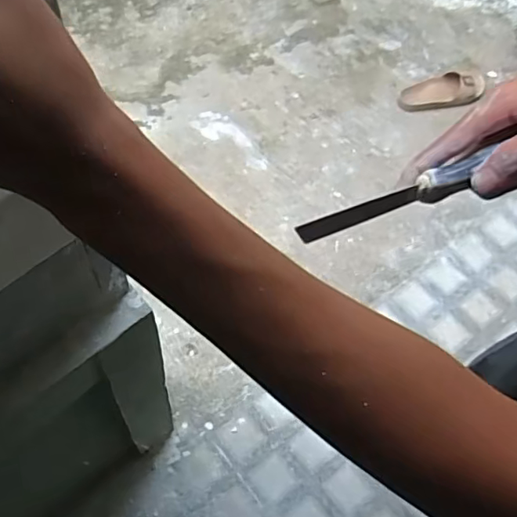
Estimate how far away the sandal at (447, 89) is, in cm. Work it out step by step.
Opposite edges: (397, 100), (485, 83)
Actual size ≈ 25.0 cm
Size in the image = √((485 − 397)² + (100 − 83)²) = 90 px
Focal length ≈ 550 px
Depth = focal length × actual size / size in the image = 550 × 25.0 / 90 = 152.8 cm
